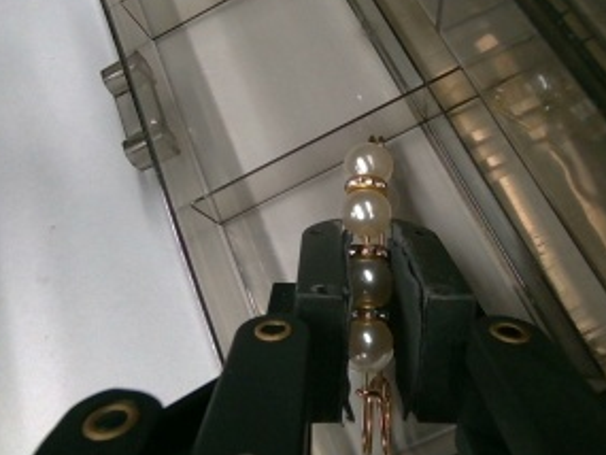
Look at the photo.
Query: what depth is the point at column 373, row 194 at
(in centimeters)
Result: 9.2 cm
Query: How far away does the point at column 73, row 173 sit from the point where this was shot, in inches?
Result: 5.9 in
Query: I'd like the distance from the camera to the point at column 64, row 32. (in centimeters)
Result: 16.9 cm
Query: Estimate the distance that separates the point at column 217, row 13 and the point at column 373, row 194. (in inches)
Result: 3.9 in
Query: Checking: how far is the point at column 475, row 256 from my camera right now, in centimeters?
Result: 11.6 cm
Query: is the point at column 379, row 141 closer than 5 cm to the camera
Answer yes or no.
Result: no
